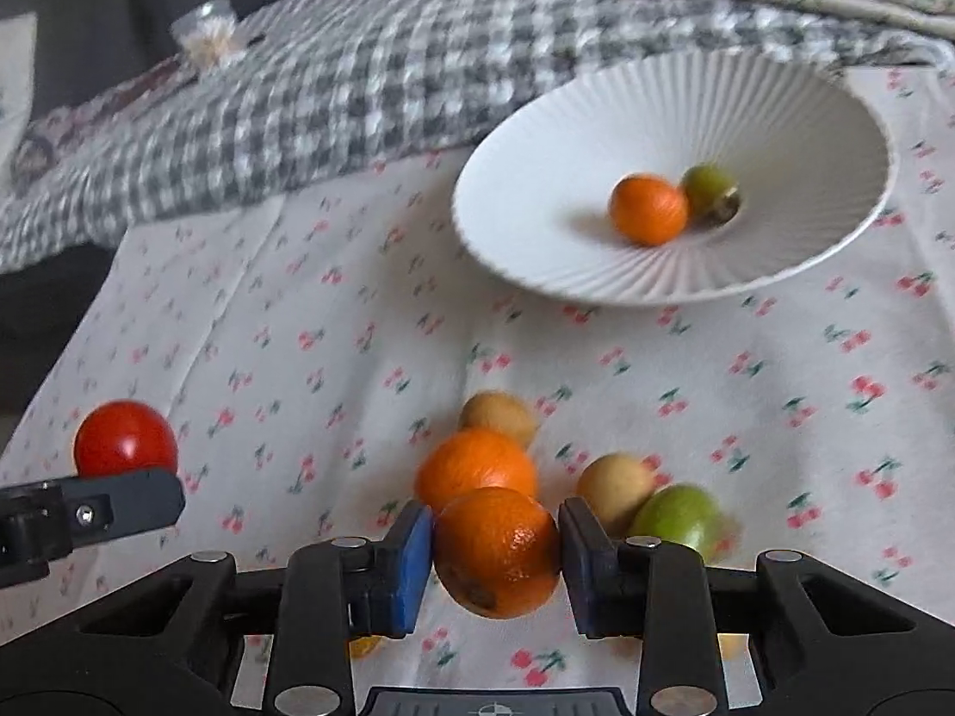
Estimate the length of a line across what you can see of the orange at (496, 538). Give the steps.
Actual size: about 2.7 cm
Edges: (496, 488), (496, 618)
Apparent size = 618 - 488 = 130 px
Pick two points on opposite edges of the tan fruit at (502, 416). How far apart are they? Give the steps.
Actual size: about 2.9 cm
Edges: (465, 404), (536, 428)
Apparent size = sqrt((536 - 465)^2 + (428 - 404)^2) = 75 px
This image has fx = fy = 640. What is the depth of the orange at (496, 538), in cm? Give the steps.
Distance from the camera = focal length * actual size / apparent size = 640 * 2.7 / 130 = 13.3 cm
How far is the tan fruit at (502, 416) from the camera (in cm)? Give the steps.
Distance from the camera = focal length * actual size / apparent size = 640 * 2.9 / 75 = 24.7 cm
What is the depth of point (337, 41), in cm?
49.0
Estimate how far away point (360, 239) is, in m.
0.387
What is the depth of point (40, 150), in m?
0.784
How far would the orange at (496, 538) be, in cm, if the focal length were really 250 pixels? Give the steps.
Distance from the camera = focal length * actual size / apparent size = 250 * 2.7 / 130 = 5.2 cm
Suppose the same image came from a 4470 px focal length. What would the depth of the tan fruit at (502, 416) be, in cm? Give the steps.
Distance from the camera = focal length * actual size / apparent size = 4470 * 2.9 / 75 = 172.8 cm
